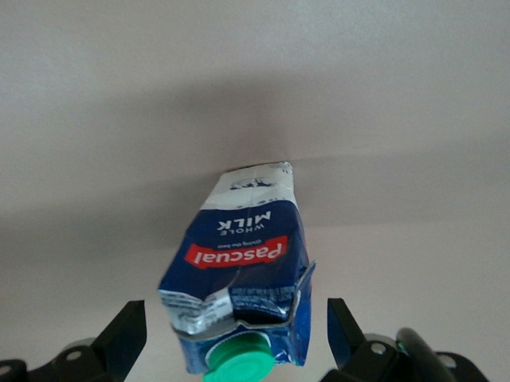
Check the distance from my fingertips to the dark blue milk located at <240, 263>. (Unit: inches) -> The dark blue milk located at <240, 263> is 1.0 in away.
